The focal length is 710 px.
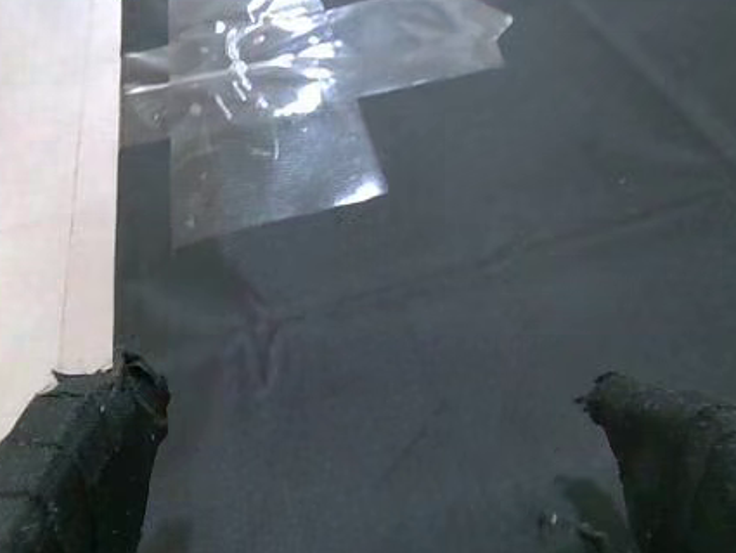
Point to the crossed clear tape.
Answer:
(281,84)

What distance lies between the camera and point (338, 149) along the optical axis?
27.1 centimetres

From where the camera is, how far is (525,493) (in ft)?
0.566

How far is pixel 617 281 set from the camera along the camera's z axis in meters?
0.215

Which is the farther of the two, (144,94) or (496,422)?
(144,94)

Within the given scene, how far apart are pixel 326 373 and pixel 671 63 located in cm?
19.2

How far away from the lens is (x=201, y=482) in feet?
0.595

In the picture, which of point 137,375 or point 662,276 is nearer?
point 137,375

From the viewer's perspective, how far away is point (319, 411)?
194 millimetres

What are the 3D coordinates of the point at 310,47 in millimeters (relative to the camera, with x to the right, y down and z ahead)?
(-26, -104, 322)

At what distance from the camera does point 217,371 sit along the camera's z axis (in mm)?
206

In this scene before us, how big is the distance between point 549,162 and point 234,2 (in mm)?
196

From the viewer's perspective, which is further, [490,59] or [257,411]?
[490,59]

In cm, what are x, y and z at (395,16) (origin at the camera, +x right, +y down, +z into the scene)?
(1.2, -12.1, 33.3)

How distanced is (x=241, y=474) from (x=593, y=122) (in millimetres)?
181

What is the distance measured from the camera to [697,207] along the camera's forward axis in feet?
0.761

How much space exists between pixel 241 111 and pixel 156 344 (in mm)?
120

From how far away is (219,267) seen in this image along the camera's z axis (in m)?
0.235
